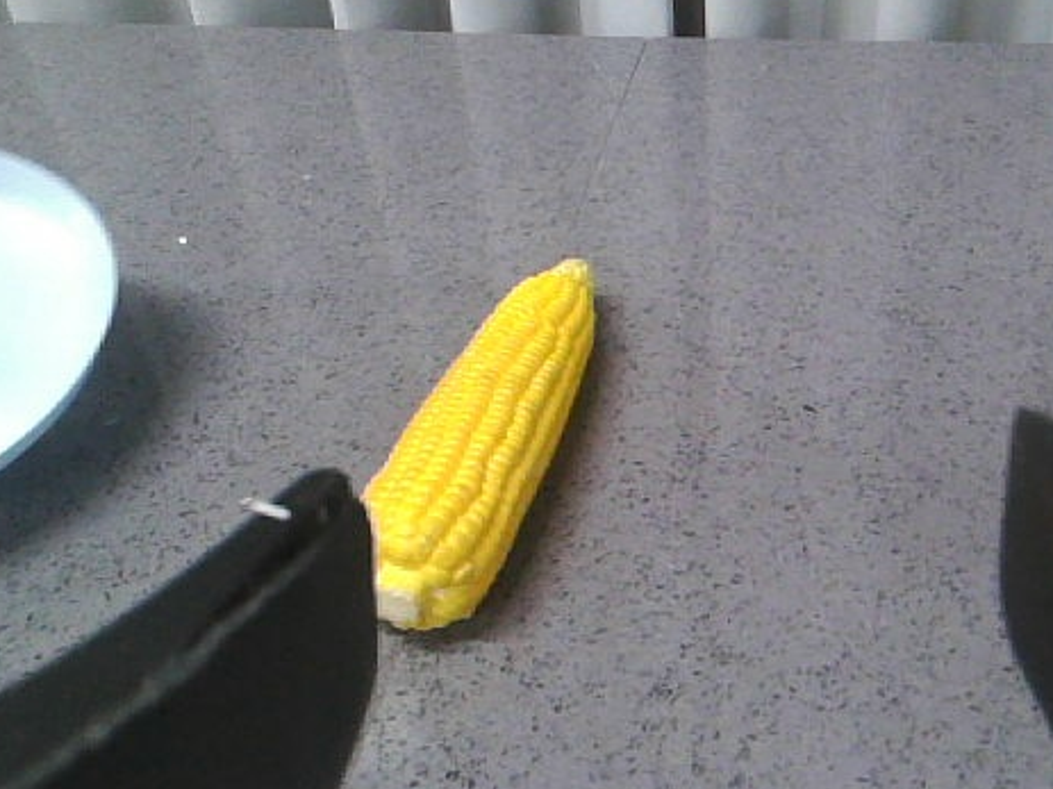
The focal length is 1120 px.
Q1. Is the corn narrower than a width of 7 centimetres? Format: JSON
A1. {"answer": true}

Q2. For a robot that picked up the corn, which way would it carry it to reach the plate @ (35, 271), left or right in the frame? Format: JSON
A2. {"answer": "left"}

Q3. Tell me whether the corn needs to go down or up in the image to reach the plate @ (35, 271). Format: JSON
A3. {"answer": "up"}

